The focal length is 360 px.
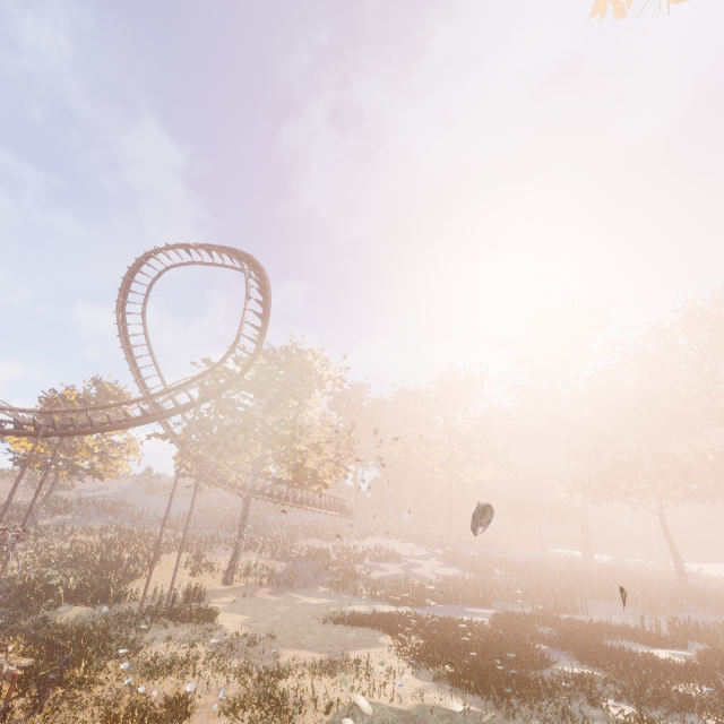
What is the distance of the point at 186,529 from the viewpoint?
19.2 m

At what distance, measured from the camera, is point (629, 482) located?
3925 centimetres

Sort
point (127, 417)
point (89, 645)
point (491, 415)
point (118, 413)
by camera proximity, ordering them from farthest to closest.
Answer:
point (491, 415)
point (118, 413)
point (127, 417)
point (89, 645)

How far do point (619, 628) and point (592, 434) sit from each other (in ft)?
102

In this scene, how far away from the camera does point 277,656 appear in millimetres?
13875

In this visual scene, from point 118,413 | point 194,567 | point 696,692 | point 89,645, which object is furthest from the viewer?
point 118,413

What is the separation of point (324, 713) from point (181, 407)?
55.4 feet

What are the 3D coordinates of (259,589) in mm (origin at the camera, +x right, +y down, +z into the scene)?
(-7614, 16952, 26922)

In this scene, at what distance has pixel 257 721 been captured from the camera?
28.4 ft

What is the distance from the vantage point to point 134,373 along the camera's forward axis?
26.9 meters

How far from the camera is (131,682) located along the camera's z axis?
35.8 feet

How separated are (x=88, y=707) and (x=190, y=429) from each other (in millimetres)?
11628

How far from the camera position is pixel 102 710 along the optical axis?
9.27m

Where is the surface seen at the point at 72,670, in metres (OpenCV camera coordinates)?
(-9.18, 9.79, 11.50)

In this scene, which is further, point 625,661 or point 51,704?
point 625,661

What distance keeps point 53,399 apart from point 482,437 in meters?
52.7

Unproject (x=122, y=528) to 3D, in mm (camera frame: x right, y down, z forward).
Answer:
(-26954, 18798, 40781)

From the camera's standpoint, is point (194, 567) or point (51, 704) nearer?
point (51, 704)

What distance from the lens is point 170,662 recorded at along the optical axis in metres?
12.6

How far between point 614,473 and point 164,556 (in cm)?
4785

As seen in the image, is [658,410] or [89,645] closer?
[89,645]

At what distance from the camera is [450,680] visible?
1084 cm

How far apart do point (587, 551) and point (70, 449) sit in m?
65.3
